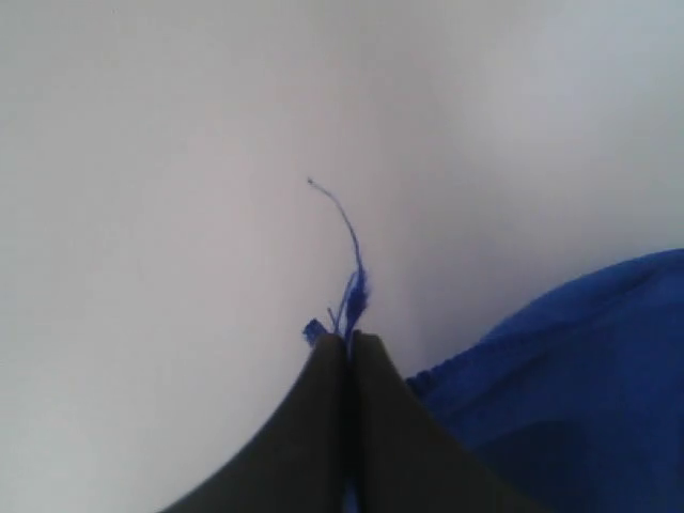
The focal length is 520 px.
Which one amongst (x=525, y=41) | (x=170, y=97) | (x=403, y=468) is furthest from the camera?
(x=525, y=41)

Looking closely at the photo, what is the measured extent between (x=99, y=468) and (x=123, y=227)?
14.5 centimetres

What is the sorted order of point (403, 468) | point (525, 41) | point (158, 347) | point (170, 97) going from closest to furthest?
point (403, 468)
point (158, 347)
point (170, 97)
point (525, 41)

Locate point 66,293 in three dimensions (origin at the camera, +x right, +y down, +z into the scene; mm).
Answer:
(-170, 38, 329)

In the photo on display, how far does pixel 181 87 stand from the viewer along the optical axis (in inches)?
15.22

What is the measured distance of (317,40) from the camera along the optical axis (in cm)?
41.8

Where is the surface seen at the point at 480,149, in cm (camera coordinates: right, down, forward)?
(10.8, -6.5, 40.6)

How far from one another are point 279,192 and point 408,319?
0.411 feet

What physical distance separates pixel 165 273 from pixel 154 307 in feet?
0.07

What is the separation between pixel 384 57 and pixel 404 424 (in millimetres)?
383

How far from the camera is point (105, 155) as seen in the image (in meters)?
0.36

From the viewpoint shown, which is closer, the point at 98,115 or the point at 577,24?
the point at 98,115

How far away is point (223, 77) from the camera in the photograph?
0.40 m

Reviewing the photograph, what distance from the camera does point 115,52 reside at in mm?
387

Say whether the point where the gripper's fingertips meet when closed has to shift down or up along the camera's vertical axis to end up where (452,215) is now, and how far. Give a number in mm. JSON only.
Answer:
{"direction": "up", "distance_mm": 45}

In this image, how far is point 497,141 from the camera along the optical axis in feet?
1.35

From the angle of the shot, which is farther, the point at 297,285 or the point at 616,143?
the point at 616,143

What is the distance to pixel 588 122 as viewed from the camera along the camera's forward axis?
0.43 meters

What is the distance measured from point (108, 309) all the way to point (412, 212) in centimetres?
21.2

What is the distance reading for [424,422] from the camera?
8.1 centimetres

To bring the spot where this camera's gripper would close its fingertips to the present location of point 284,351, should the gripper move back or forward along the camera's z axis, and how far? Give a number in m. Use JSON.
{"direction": "forward", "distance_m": 0.216}

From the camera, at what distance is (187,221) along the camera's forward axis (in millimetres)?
355

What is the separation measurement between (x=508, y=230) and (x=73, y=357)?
30.1cm

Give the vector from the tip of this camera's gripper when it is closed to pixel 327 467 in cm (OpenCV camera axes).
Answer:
(-0.3, -0.1, -5.1)

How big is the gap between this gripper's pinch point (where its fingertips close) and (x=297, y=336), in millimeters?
225

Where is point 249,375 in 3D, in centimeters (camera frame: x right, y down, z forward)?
(-5.6, 8.9, 32.8)
